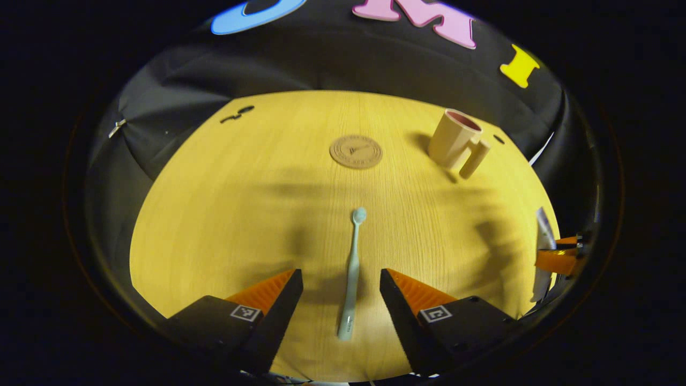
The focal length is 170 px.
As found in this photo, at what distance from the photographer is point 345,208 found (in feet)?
0.69

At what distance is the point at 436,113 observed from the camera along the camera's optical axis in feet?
1.36

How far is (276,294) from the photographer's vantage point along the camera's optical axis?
0.296 feet

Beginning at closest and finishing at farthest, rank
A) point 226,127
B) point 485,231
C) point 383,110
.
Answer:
point 485,231 < point 226,127 < point 383,110

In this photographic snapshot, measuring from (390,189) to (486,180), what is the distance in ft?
0.76

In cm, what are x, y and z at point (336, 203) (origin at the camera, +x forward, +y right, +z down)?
(21.3, -0.7, 1.0)

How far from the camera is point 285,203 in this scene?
0.684ft

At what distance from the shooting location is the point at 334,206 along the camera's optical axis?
210 millimetres

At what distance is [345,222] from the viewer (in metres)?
0.20

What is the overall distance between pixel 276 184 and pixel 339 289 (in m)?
0.17

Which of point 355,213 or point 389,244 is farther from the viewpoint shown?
point 355,213

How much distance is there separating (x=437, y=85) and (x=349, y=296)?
62.6 centimetres

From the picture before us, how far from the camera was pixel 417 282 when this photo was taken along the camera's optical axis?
0.349 feet

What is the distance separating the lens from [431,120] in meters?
0.38

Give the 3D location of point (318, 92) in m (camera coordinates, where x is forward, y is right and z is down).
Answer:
(0.451, -0.076, -0.375)

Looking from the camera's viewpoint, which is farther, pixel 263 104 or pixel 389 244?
pixel 263 104

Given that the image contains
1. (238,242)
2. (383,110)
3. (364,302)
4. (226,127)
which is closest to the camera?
(364,302)

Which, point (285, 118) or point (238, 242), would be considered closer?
point (238, 242)

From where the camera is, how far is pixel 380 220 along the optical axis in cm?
20.1

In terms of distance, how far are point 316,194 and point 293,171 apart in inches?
2.28

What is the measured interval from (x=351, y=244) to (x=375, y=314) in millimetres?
93

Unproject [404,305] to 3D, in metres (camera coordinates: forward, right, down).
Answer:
(0.080, 0.038, 0.077)

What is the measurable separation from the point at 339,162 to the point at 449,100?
1.663ft
